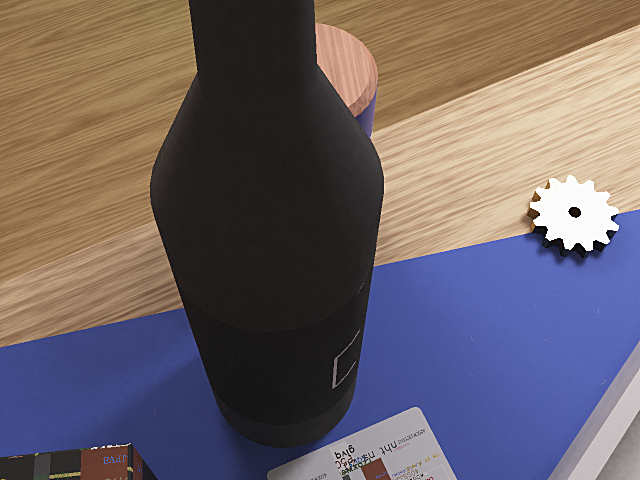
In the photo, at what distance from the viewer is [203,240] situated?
23.3 centimetres

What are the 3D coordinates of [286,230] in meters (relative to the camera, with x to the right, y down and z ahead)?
(-0.010, -0.003, 0.226)

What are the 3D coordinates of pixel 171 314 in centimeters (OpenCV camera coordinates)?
(-8.2, 4.1, 43.5)

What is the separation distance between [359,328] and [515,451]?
0.137 meters

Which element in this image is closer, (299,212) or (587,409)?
(299,212)

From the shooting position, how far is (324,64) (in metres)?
0.366

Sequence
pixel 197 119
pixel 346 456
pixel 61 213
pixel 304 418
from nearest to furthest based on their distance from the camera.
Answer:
pixel 197 119, pixel 304 418, pixel 346 456, pixel 61 213

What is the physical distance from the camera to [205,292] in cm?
25.5

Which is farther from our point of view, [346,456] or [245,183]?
[346,456]

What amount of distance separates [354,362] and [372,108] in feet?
0.387

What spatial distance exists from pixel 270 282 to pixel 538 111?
0.327m

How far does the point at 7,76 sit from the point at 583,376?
126.6 cm

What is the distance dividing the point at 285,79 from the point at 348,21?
1344 mm

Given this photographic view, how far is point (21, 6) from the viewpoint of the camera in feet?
4.907

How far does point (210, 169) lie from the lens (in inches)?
8.56

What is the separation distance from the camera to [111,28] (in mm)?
1470

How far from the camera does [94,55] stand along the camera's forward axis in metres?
1.437

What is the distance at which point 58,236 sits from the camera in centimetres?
125.0

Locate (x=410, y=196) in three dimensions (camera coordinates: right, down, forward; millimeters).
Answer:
(54, -26, 475)

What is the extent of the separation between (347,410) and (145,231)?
0.158 m

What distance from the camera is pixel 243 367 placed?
304mm

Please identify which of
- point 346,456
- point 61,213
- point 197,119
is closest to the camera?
point 197,119
